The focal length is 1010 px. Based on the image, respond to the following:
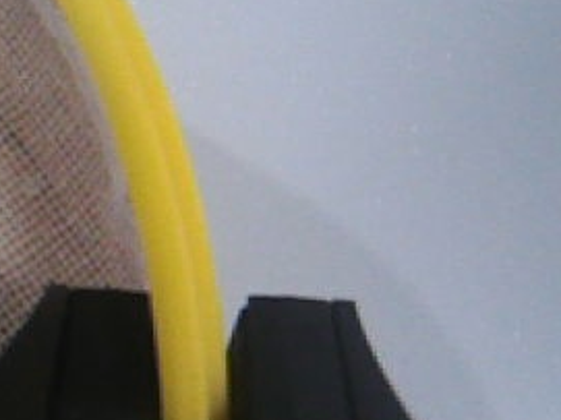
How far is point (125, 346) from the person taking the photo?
0.103 meters

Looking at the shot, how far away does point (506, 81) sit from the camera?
0.256 metres

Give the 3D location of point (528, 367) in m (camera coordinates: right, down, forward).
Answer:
(0.057, 0.036, 0.243)

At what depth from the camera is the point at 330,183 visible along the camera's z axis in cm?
24.6

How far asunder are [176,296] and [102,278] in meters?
0.048

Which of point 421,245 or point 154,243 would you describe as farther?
point 421,245

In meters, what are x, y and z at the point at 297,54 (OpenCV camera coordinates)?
(0.004, -0.039, 0.251)

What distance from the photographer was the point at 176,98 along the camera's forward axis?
0.246 m

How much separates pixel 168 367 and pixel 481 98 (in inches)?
6.87

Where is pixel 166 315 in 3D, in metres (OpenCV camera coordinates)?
(-0.011, 0.010, 0.098)

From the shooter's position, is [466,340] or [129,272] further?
[466,340]

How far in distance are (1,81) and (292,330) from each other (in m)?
0.067

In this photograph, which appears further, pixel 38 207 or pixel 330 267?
pixel 330 267

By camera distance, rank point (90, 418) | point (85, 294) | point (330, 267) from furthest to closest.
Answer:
1. point (330, 267)
2. point (85, 294)
3. point (90, 418)

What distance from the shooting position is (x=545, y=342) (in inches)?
9.64

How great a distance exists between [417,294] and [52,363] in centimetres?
15.6

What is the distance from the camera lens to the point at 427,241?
0.246 meters

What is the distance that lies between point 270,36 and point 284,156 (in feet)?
0.102

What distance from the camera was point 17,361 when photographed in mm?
97

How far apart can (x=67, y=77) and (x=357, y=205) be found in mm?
114

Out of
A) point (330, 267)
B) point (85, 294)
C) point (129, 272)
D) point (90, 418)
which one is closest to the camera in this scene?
point (90, 418)

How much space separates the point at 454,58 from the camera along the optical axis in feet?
0.839

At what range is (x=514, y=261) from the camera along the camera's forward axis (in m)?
0.248
